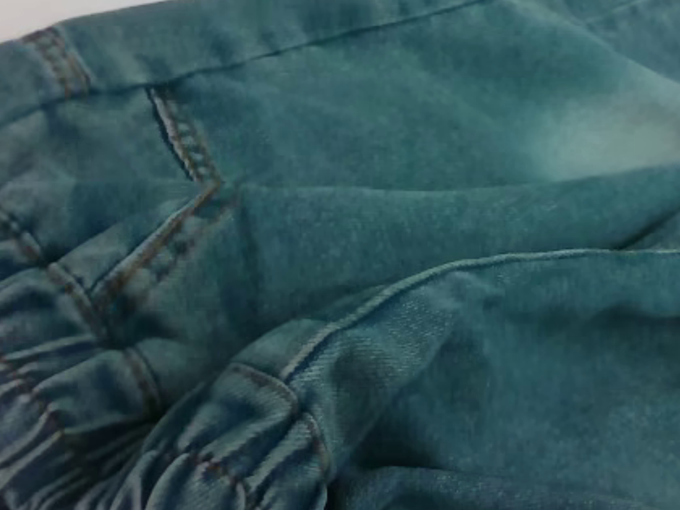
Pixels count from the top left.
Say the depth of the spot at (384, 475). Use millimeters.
246 mm.
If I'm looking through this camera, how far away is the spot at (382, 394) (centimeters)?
24.8 cm.
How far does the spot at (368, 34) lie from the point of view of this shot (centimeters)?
36.8 cm.
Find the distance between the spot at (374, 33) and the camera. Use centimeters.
37.0 cm.
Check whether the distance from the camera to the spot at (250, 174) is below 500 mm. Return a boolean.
True
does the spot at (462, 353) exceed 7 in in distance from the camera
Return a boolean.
True
